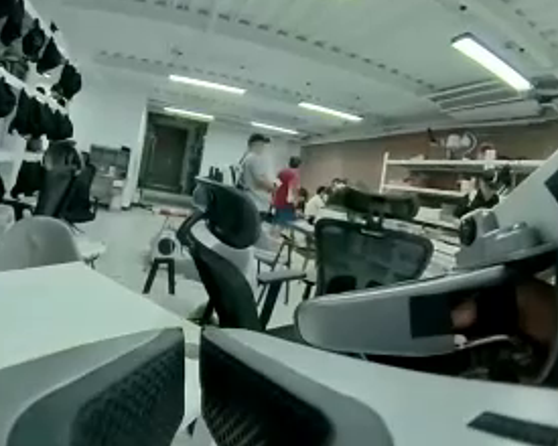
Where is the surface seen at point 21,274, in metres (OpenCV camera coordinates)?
(-0.634, 0.157, 0.602)

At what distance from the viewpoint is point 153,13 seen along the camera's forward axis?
2.694 meters

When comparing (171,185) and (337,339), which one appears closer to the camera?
(337,339)

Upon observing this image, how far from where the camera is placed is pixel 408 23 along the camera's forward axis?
275.7cm

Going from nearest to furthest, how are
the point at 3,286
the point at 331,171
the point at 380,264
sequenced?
the point at 3,286 → the point at 380,264 → the point at 331,171

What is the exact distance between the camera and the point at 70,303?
58.0cm

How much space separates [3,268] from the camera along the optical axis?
35.85 inches

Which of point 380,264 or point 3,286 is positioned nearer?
point 3,286

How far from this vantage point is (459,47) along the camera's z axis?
2.346 meters

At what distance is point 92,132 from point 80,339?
4480 millimetres

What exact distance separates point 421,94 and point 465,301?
5039 millimetres

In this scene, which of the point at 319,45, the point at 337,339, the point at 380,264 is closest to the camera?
the point at 337,339

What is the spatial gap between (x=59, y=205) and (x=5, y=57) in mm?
1021

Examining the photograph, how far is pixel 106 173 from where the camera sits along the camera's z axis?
159.29 inches

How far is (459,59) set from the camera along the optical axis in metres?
3.301

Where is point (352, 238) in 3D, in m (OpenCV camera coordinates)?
(0.340, 0.072, 1.480)

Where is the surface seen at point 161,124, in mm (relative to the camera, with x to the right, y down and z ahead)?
(-1746, -1497, 4253)

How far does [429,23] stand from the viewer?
2.677m

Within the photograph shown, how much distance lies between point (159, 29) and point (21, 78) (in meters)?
2.384

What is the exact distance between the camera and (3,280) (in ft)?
1.771

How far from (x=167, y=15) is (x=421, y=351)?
373.1 centimetres

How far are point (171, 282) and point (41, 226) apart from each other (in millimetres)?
742

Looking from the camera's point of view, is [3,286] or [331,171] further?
[331,171]
